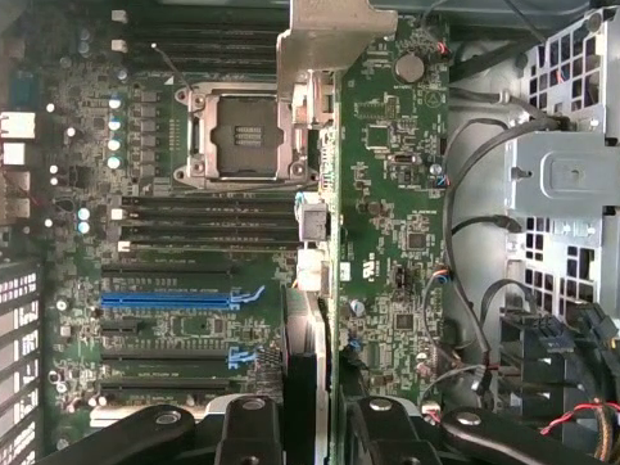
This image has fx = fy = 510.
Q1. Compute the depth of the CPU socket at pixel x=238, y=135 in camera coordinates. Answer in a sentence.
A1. The distance between the lens and the CPU socket at pixel x=238, y=135 is 13.8 inches.

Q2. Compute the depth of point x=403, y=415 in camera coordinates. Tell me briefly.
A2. The distance between the lens and point x=403, y=415 is 4.1 inches.

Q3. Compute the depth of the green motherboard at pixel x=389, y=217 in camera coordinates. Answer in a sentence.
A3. The distance between the lens and the green motherboard at pixel x=389, y=217 is 14.4 inches.

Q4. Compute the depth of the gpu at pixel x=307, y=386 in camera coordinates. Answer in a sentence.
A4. The distance between the lens and the gpu at pixel x=307, y=386 is 5.0 inches.

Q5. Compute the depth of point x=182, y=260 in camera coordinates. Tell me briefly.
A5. The distance between the lens and point x=182, y=260 is 13.9 inches.

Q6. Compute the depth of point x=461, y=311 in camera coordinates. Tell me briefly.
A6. The distance between the lens and point x=461, y=311 is 15.0 inches.

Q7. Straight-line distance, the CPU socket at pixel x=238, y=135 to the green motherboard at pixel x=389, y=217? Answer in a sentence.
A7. The straight-line distance between the CPU socket at pixel x=238, y=135 and the green motherboard at pixel x=389, y=217 is 4.8 inches.

